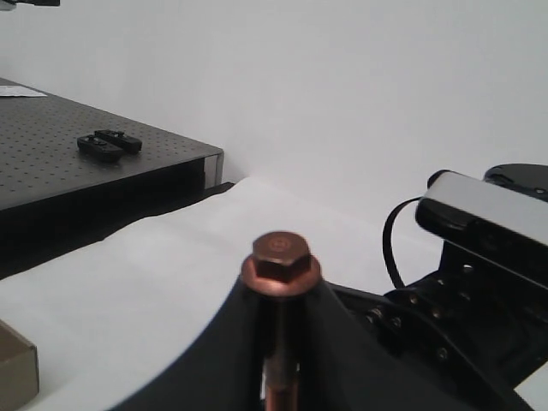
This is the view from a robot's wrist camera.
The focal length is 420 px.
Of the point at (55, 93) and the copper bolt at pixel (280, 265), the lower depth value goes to the copper bolt at pixel (280, 265).
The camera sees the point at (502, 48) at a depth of 623 mm.
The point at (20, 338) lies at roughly 345 mm from the camera.
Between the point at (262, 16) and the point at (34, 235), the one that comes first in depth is the point at (34, 235).
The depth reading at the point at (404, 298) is 198 mm.
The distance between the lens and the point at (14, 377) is 329 mm.
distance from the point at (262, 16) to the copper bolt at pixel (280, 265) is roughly 774 mm
